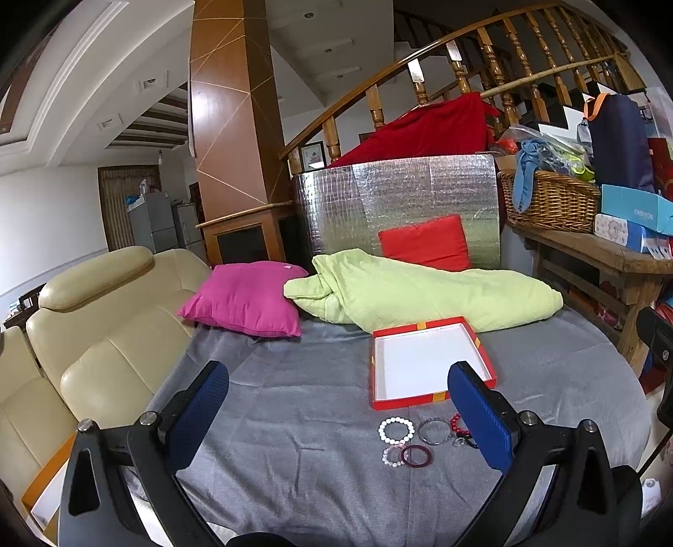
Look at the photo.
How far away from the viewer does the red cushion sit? 1133 mm
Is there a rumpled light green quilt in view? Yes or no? Yes
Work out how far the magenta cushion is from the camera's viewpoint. 779 mm
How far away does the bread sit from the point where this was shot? Not in this picture
